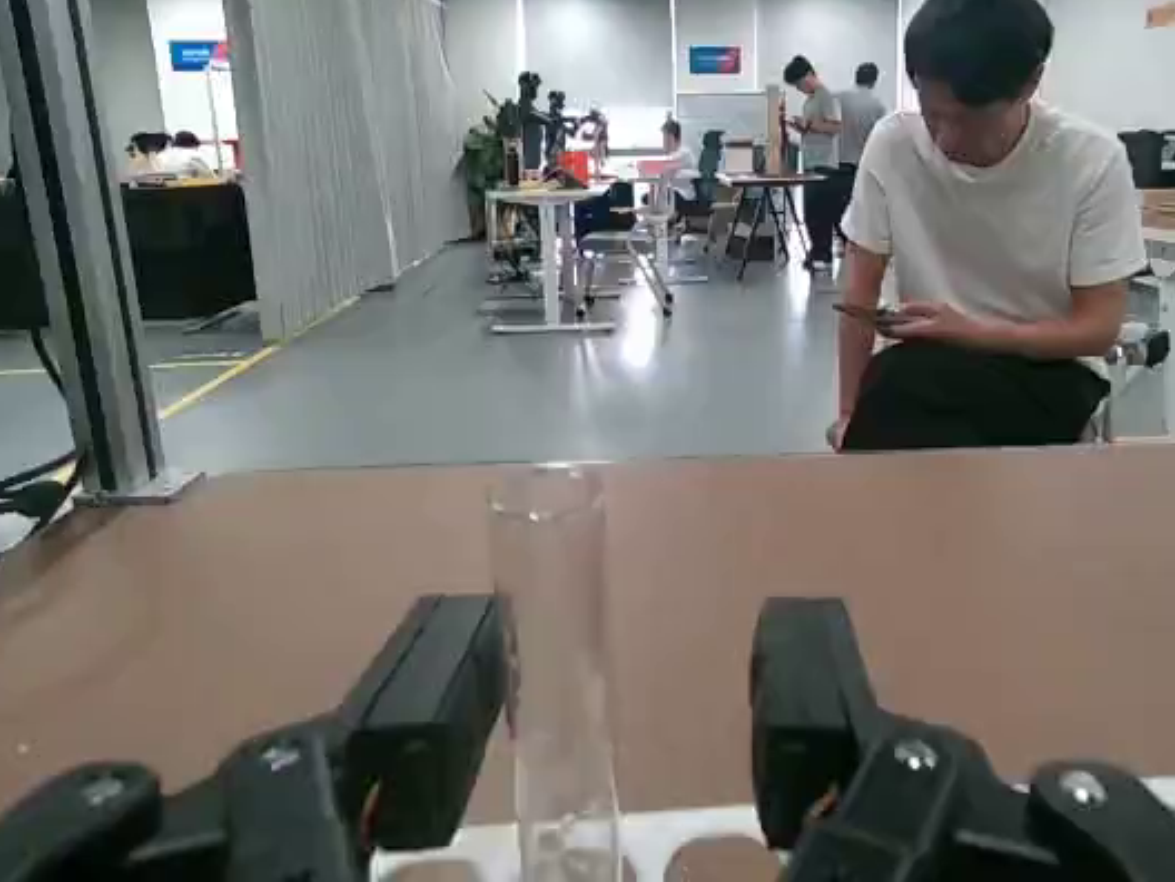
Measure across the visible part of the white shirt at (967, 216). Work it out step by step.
Real span: about 46.5 cm
Endpoints: (844, 225), (1137, 205)
Apparent span = sqrt((1137 - 844)^2 + (225 - 205)^2) = 294 px
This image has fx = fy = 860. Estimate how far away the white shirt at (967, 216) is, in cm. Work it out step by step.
Distance from the camera = focal length * real span / apparent span = 860 * 46.5 / 294 = 136.0 cm
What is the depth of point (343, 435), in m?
3.03
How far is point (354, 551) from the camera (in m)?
0.50
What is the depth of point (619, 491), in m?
0.58
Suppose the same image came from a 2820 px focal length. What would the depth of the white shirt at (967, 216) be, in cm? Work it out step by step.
Distance from the camera = focal length * real span / apparent span = 2820 * 46.5 / 294 = 446.0 cm
